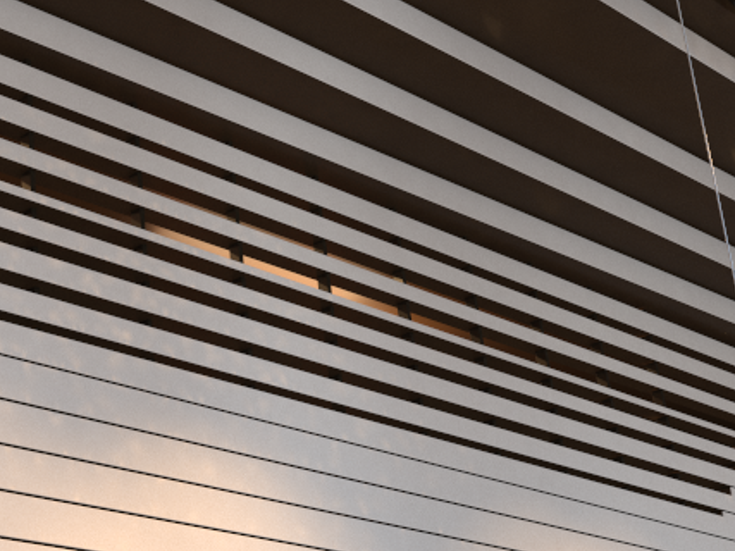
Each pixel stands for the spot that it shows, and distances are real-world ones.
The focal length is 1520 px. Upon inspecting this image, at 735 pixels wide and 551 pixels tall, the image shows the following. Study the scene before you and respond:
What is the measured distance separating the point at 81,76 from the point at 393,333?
2.16 metres

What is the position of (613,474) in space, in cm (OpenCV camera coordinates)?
(137, 112, 870)

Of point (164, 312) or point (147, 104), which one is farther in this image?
point (147, 104)

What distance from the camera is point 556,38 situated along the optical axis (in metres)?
7.84

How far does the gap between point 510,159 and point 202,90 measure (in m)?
1.97

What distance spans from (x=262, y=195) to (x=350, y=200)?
67 centimetres

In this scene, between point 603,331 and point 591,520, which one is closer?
point 591,520

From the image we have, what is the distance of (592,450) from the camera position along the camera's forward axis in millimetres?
8775

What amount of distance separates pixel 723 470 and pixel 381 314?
316 cm

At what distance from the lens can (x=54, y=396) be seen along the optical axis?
577 centimetres

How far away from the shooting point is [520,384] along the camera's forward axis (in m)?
8.31

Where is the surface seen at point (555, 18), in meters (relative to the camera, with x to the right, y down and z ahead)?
(0.90, -1.25, 7.67)

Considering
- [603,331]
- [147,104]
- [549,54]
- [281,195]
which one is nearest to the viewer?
[147,104]

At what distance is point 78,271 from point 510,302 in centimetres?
317

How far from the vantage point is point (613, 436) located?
885 centimetres

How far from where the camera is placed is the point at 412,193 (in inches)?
315

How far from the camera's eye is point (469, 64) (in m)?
7.62

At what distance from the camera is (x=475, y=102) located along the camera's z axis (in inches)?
313

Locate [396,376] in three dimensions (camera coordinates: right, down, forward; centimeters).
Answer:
(14, 50, 749)

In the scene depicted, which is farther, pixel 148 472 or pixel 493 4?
pixel 493 4

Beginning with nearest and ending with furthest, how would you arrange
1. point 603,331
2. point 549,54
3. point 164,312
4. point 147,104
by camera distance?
point 164,312 → point 147,104 → point 549,54 → point 603,331

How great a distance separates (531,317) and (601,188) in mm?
841

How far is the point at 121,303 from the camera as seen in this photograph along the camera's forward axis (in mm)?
6232
